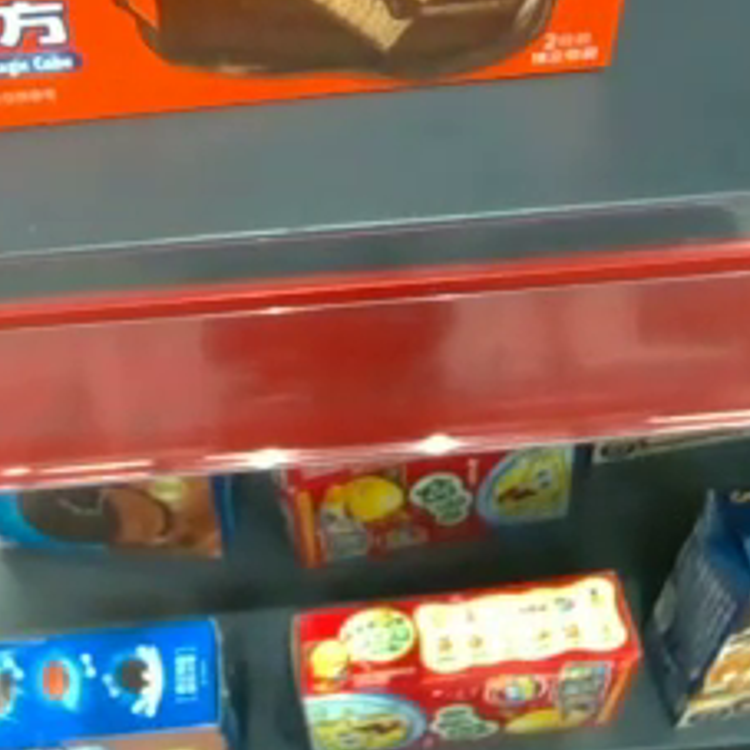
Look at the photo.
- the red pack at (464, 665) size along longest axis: 0.144 meters.
